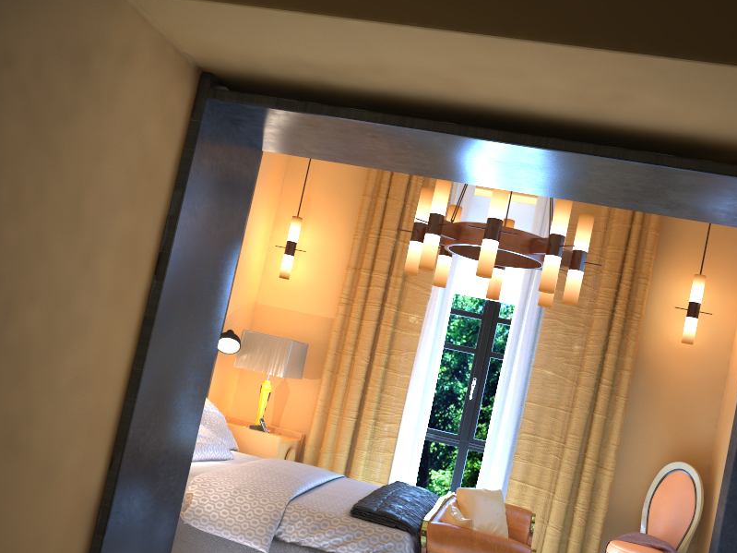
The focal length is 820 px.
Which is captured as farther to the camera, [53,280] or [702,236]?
[702,236]

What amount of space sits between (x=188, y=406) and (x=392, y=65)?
151 cm

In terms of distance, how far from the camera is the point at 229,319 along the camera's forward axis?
261 inches

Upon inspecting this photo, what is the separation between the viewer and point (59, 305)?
2.24 meters

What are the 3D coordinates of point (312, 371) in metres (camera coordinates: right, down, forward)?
(-0.48, 0.81, 6.94)

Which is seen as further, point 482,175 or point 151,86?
point 482,175

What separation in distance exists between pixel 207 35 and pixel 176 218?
0.61m

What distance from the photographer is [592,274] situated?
21.2 ft

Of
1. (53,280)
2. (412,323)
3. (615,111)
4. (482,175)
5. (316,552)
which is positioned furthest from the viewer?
(412,323)

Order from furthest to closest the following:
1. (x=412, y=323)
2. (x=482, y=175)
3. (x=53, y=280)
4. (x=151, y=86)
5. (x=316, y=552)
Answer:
(x=412, y=323) → (x=316, y=552) → (x=482, y=175) → (x=151, y=86) → (x=53, y=280)

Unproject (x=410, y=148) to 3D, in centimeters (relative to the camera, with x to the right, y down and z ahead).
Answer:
(15, -44, 285)

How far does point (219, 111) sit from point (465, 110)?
34.6 inches

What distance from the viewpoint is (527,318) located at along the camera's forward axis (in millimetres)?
6503

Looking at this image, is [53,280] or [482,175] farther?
[482,175]

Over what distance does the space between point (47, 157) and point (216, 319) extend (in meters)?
1.23

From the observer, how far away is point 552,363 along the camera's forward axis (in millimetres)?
6418

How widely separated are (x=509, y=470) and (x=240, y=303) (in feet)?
8.48

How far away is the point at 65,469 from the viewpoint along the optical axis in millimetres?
2403

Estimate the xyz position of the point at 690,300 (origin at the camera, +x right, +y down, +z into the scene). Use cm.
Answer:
(245, 18, 622)

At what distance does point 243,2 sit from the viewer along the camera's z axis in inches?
86.5

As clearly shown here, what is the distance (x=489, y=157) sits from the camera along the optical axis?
9.03 ft

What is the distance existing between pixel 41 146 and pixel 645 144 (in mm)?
1751

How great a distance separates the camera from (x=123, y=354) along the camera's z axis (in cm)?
262
